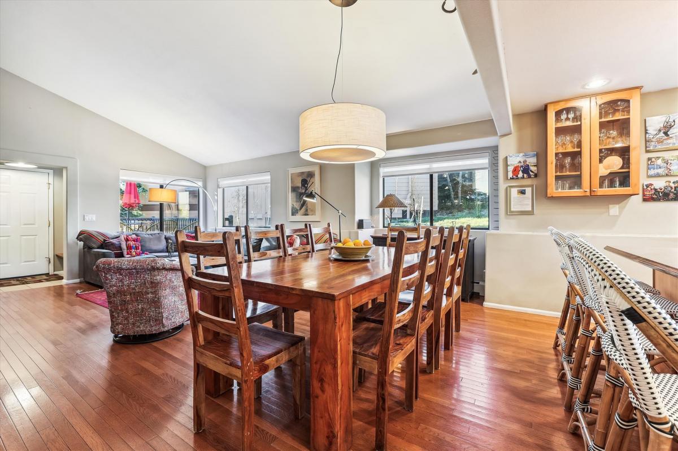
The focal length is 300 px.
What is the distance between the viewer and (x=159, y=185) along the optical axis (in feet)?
22.3

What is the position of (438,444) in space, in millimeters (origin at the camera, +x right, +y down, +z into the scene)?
(468, 1035, 1411)

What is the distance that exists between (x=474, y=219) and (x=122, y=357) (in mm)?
4498

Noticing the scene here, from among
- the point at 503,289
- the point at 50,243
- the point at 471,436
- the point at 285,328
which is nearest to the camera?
the point at 471,436

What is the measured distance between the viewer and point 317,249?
306cm

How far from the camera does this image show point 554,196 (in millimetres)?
3225

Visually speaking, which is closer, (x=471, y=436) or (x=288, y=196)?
(x=471, y=436)

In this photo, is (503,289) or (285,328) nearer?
(285,328)

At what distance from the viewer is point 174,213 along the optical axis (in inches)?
284

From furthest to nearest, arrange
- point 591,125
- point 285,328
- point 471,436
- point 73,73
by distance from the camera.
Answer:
point 73,73, point 591,125, point 285,328, point 471,436

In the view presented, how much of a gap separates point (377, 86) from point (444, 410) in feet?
10.7

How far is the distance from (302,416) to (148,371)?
1.26 m

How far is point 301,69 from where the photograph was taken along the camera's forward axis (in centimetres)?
350

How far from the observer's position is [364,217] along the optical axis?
529cm

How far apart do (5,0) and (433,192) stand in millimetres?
5909

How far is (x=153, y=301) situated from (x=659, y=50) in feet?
14.7

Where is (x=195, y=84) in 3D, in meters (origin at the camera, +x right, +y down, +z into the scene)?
(-2.03, -2.00, 4.23)

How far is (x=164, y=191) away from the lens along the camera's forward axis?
523 centimetres

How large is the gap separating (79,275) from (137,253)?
1188 millimetres

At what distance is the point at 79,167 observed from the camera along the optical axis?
541cm

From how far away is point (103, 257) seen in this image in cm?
493

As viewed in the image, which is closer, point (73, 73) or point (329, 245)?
point (329, 245)

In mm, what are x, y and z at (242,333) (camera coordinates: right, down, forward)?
(-410, 459, 1272)
